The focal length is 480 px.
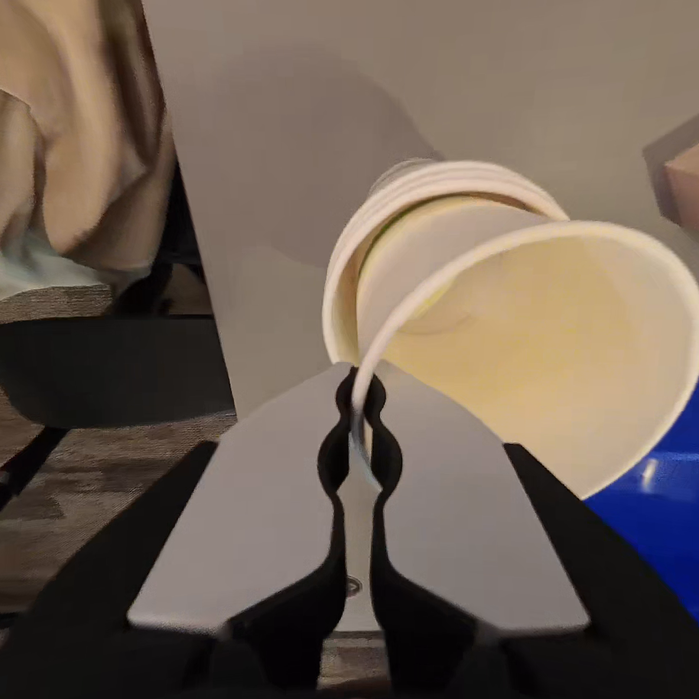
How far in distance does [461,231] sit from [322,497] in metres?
0.076

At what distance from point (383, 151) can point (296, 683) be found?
37.7cm

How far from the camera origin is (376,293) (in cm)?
13.6

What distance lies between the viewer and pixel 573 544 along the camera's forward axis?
0.070 meters

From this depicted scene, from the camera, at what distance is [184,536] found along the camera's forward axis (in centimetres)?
7.3

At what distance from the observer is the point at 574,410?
0.150 meters

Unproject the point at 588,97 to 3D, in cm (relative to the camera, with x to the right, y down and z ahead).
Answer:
(11.5, -11.8, 24.0)

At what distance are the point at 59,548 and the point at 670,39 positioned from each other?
187.9 cm

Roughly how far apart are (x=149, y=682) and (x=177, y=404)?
0.347 m

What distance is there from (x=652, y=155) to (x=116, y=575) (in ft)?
0.962

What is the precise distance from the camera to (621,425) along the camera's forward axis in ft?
0.454

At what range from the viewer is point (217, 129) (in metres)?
0.253

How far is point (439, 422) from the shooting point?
0.099 metres

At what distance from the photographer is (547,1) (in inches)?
8.84

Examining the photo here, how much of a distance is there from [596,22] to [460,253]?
0.634ft

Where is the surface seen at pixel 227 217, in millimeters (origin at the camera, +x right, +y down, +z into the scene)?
(-67, -70, 273)

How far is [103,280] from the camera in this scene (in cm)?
46.2

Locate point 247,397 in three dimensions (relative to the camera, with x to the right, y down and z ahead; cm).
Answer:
(-7.0, 3.5, 32.9)
